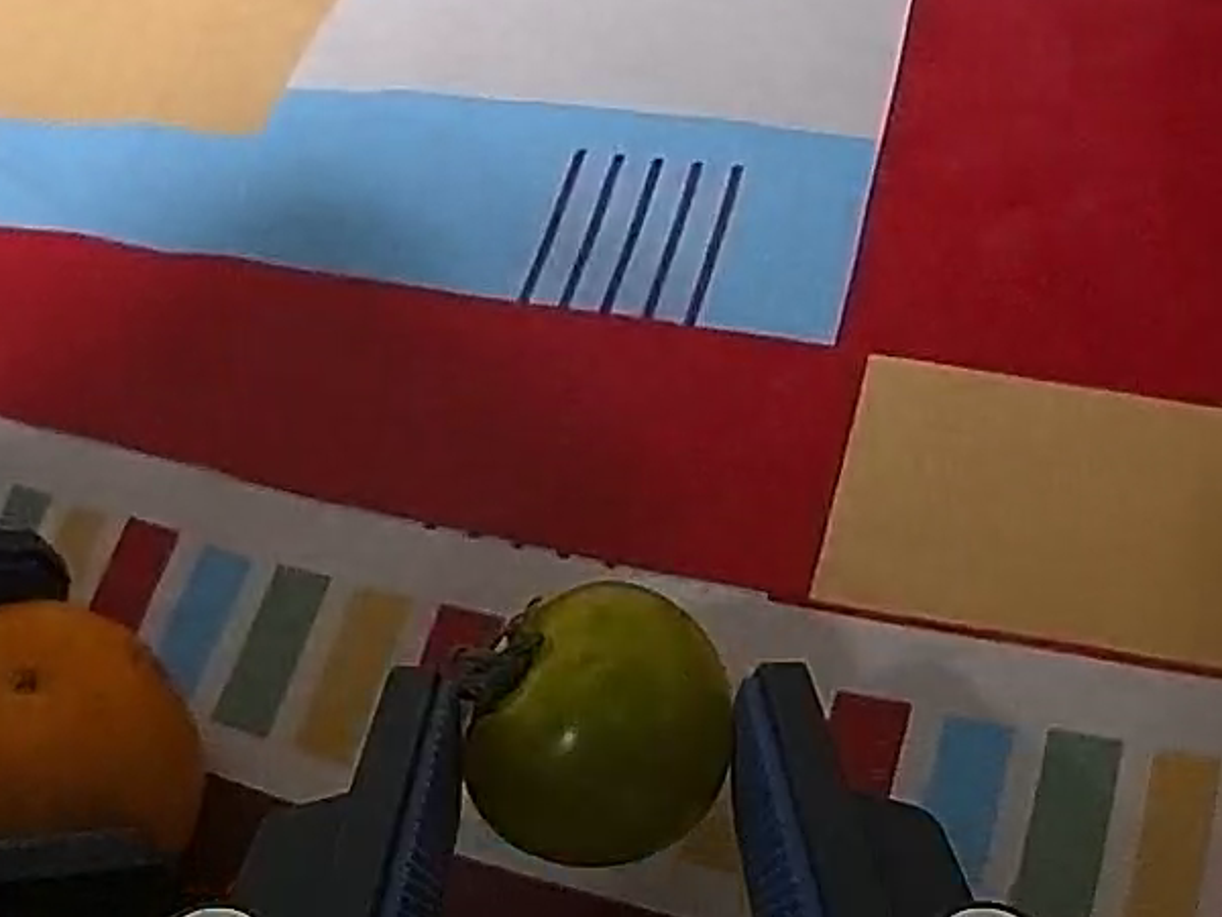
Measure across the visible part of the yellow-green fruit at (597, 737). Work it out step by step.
Actual size ~ 2.9 cm
Edge pixels: (597, 581), (597, 865)
Size in the image = 865 - 581 = 284 px
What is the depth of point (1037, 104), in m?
0.196
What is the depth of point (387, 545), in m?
0.175
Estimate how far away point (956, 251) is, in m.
0.183
